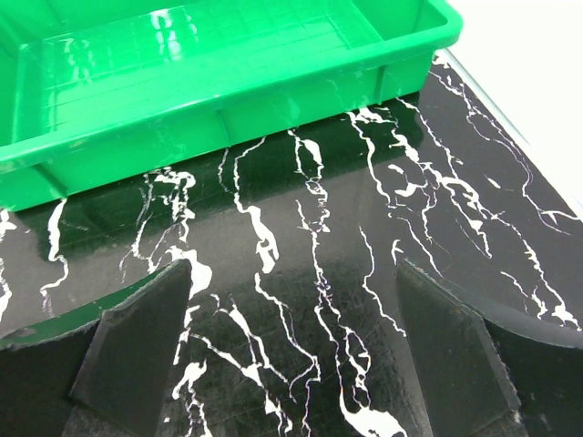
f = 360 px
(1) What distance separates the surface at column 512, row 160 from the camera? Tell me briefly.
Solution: About 0.264 m from the camera.
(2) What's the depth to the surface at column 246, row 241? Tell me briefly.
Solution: Depth: 0.241 m.
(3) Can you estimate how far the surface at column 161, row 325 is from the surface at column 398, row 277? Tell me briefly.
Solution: About 0.091 m apart.
